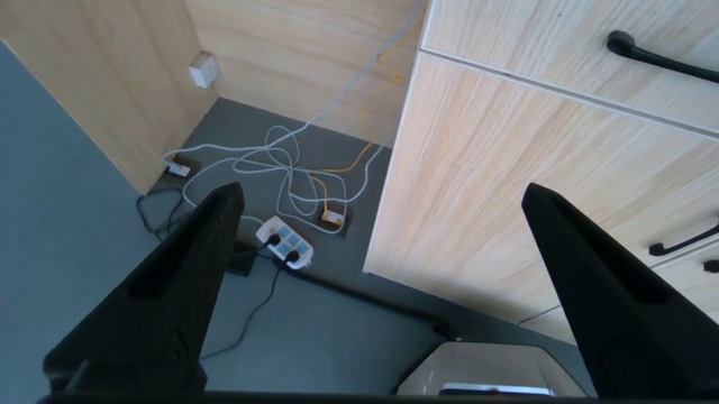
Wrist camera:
Need depth of the spot at (399, 173) from the camera. [mm] Answer in JSON. -> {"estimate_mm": 587}
How far into the scene is the spot at (170, 27), counting from the camera in mm? Answer in JSON. -> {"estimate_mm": 959}
what depth is the spot at (375, 193) at
[mm] Answer in JSON. -> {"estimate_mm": 1143}
Depth estimate for the spot at (271, 343), please. [mm] Answer in JSON. -> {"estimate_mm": 915}
Length of the straight line joining the spot at (399, 173) and the spot at (447, 329) in mm? Answer in JSON. -> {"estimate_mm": 564}
What's the distance to the spot at (182, 157) from the camera position in mm? Answer in JSON. -> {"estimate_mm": 1112}
How far off is the spot at (337, 303) from whoever took this picture in mm? Answer in JSON. -> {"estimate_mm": 982}
